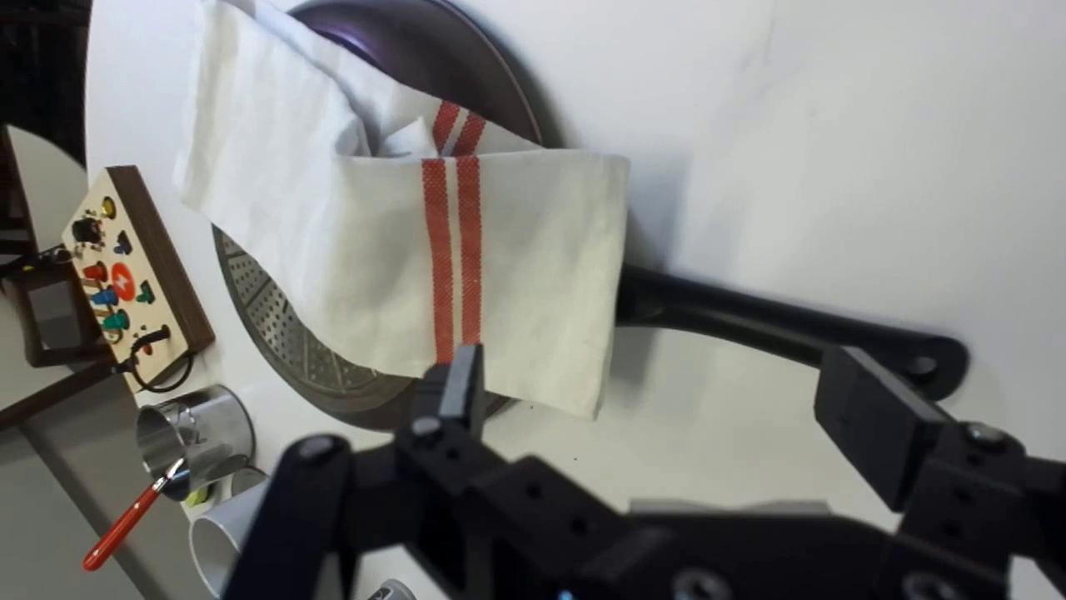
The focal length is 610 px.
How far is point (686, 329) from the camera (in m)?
0.314
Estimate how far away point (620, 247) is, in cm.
29.8
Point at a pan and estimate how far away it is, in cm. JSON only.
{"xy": [441, 62], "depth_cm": 35.3}
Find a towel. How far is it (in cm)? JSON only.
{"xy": [537, 267], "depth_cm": 30.7}
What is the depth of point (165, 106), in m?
0.556
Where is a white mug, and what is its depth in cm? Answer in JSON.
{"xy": [232, 524], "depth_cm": 47.2}
